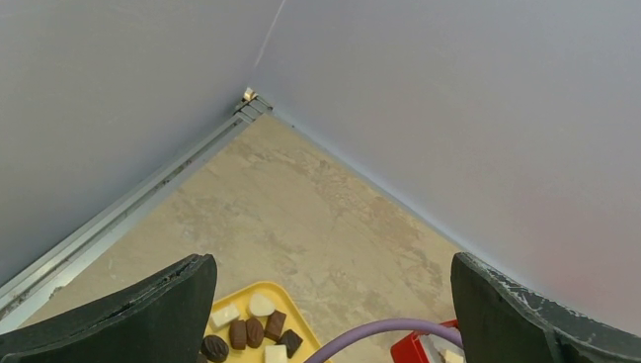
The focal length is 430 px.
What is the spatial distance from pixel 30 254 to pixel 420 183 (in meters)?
0.617

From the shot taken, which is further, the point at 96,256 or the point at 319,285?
the point at 319,285

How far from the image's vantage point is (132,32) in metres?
0.429

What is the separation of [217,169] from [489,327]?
2.027 ft

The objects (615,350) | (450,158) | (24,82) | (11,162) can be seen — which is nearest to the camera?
(615,350)

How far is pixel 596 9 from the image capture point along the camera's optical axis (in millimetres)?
563

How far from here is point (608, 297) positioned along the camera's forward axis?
2.576 feet

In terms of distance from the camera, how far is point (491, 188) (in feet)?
2.509

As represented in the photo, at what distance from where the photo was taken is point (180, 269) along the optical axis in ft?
0.407

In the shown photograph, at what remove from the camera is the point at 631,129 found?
2.033ft

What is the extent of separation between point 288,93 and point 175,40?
0.341 metres

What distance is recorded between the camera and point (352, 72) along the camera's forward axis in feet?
2.473

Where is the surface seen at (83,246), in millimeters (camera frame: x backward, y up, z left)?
(-540, -80, 290)

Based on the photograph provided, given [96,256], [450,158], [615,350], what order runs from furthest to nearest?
[450,158] → [96,256] → [615,350]

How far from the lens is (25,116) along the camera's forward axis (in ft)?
1.217

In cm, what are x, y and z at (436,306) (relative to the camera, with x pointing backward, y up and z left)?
(-69.8, -21.0, -19.5)

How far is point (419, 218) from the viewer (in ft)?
2.723

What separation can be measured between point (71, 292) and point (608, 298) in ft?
2.962

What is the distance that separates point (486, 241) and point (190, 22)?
65.8 cm

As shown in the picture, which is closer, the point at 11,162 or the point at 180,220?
the point at 11,162

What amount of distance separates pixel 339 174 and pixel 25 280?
497mm

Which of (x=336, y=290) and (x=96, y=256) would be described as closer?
(x=96, y=256)

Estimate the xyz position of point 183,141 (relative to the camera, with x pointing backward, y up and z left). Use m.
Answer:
(-0.715, 0.064, 0.223)
